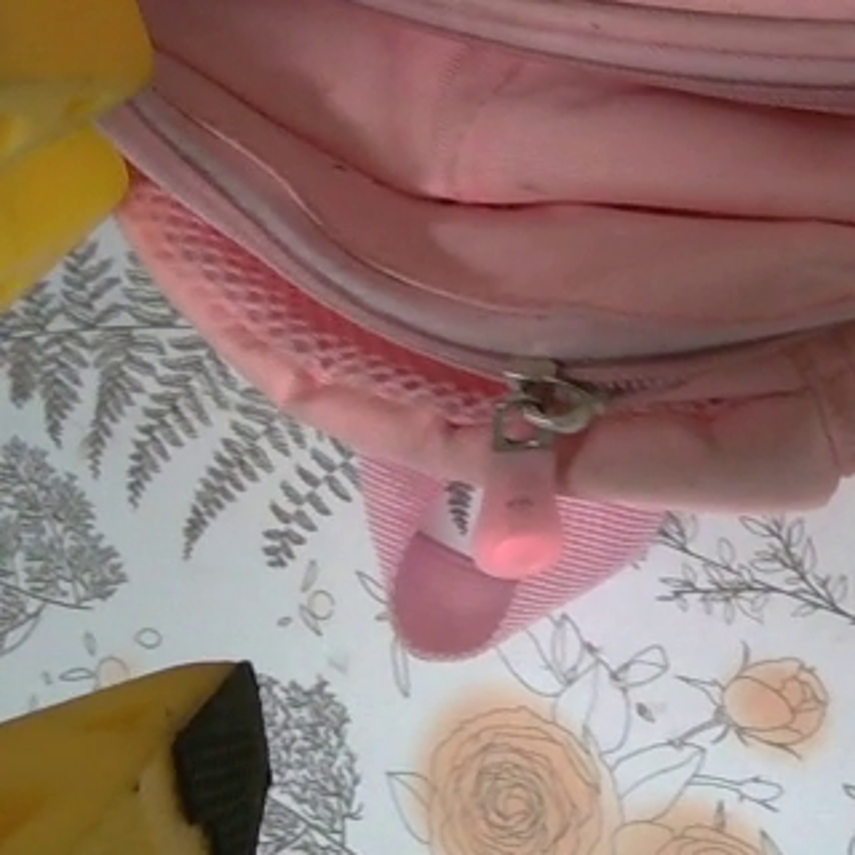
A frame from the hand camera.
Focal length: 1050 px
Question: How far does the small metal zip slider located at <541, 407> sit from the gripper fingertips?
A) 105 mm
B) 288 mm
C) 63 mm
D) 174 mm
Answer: C

